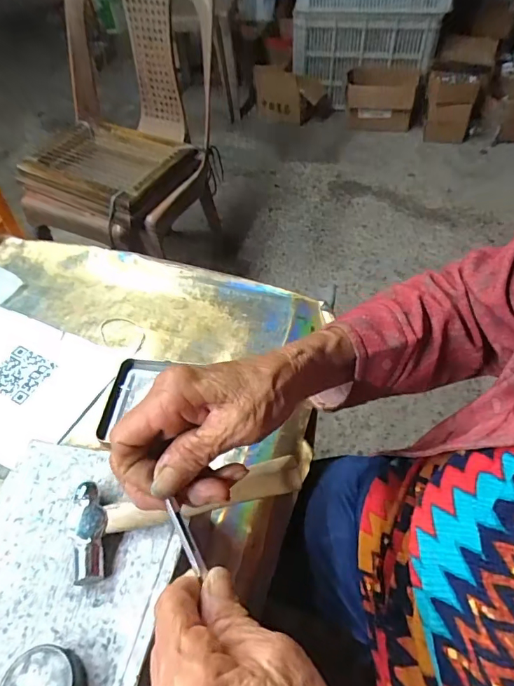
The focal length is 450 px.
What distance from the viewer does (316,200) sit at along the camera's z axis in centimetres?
170.6

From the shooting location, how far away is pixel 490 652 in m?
0.22

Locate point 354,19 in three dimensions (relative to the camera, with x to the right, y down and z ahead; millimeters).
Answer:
(446, -1473, 2056)

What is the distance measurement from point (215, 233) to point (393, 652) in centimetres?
142.6

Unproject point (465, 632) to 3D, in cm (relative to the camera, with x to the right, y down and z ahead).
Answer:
(11.1, 15.4, 23.9)

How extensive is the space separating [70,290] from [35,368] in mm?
125

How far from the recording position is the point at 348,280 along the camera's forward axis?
137.3cm

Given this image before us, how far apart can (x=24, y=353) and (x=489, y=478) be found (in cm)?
46.8

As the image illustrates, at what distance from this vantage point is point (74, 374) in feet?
1.58

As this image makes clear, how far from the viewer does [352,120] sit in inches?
83.21

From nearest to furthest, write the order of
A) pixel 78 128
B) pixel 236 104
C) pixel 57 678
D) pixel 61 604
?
pixel 57 678 < pixel 61 604 < pixel 78 128 < pixel 236 104

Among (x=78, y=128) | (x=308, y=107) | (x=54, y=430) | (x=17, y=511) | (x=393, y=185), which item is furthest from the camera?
(x=308, y=107)

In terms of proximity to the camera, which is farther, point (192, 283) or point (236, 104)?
point (236, 104)

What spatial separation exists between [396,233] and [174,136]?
0.77 metres

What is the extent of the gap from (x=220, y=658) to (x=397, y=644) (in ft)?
0.58

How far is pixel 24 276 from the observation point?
59.5 cm

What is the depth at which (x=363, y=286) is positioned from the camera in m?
1.33

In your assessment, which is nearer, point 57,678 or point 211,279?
point 57,678

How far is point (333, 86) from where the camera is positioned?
2158 millimetres

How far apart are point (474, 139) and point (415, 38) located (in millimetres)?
538

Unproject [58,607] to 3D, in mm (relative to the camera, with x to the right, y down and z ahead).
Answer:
(-120, 159, 271)

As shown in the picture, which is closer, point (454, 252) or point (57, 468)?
point (57, 468)

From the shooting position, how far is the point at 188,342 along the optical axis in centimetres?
50.6
